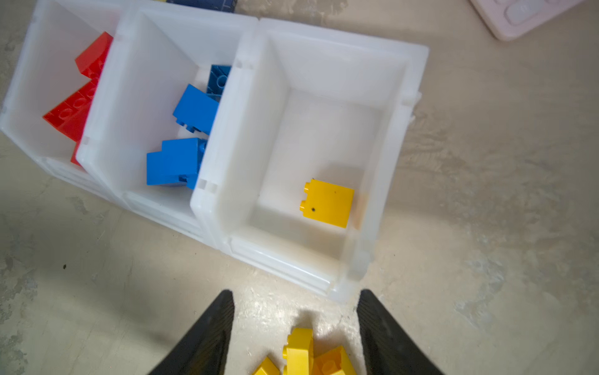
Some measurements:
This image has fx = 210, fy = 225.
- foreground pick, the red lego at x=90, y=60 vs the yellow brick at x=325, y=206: The yellow brick.
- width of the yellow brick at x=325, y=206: 0.04 metres.
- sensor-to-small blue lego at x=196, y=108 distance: 0.23 metres.
